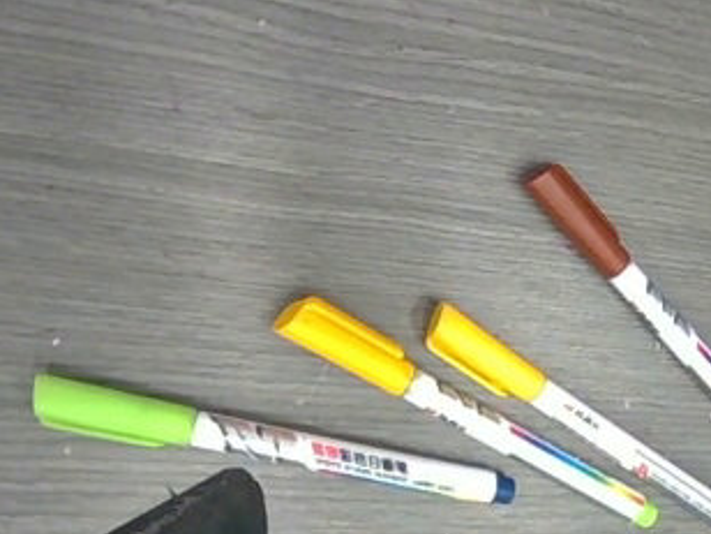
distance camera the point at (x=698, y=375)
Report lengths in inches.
12.9
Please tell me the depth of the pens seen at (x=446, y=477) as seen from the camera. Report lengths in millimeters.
302
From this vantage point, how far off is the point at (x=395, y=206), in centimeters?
30.2
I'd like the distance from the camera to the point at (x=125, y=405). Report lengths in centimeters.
28.3
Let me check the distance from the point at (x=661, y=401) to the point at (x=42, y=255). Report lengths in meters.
0.194
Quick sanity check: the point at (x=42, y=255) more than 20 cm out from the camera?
Yes.
